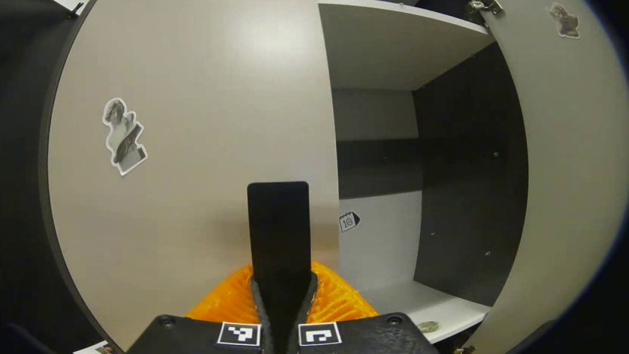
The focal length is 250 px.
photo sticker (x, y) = (124, 135)
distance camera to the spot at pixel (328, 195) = 150 millimeters
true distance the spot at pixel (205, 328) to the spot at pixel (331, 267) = 99 millimeters
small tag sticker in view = True
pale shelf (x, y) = (396, 42)
